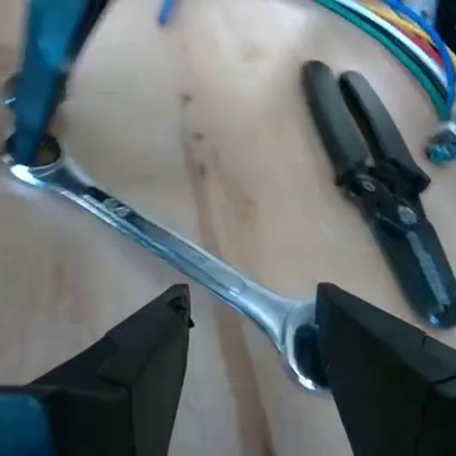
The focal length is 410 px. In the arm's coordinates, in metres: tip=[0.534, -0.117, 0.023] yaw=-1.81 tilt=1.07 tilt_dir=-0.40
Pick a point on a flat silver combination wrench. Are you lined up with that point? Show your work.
Flat silver combination wrench: pixel (161, 241)
Where the gripper would land if lowered vertically: (228, 346)
Gap right in the picture ≈ -0.026 m
Gap up in the picture ≈ 0.033 m
Picture right, in the arm's axes = (cos(yaw), sin(yaw)) = (cos(-1.81), sin(-1.81)) = (-0.237, -0.972)
Picture up, in the arm's axes = (-sin(yaw), cos(yaw)) = (0.972, -0.237)
Move = gap right × picture right + gap up × picture up = -0.026 × (-0.237, -0.972) + 0.033 × (0.972, -0.237) = (0.038, 0.017) m
Target = tip + move = (0.534, -0.117) + (0.038, 0.017) = (0.572, -0.100) m
Distance to move = √(0.038² + 0.017²) = 0.042 m
Lined up (within 0.02 m)? 0.042 ≥ 0.02, so no
